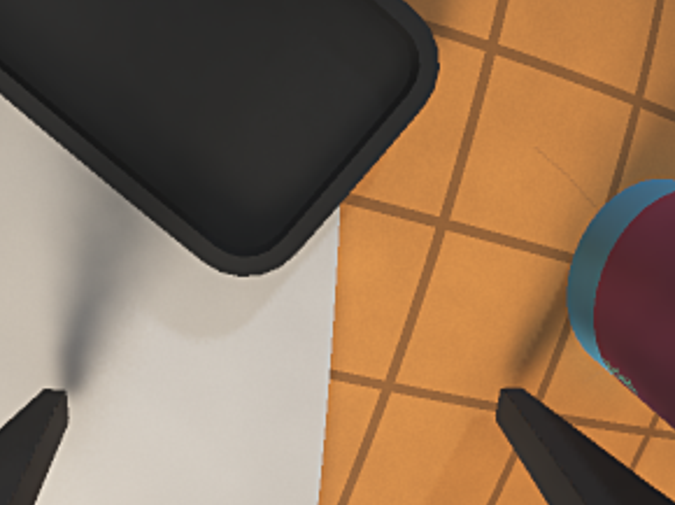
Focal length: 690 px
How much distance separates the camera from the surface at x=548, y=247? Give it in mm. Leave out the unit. 166
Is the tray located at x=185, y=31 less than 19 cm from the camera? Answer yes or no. yes
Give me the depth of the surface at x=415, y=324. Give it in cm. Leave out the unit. 16.6
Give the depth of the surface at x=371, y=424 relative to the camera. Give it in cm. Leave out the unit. 17.1
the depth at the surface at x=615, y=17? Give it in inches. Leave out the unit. 6.1
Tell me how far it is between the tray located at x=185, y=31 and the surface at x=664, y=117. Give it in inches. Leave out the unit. 4.7
